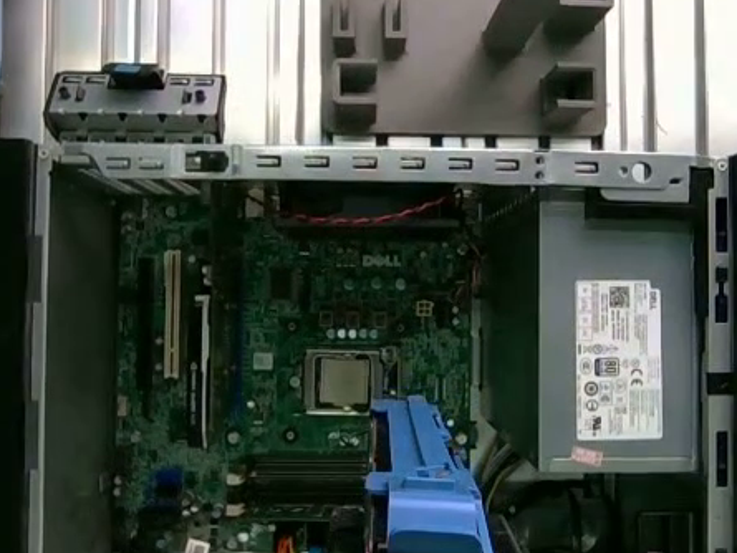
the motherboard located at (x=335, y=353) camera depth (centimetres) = 44.8
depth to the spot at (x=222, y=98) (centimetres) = 34.8
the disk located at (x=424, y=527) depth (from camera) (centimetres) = 11.9
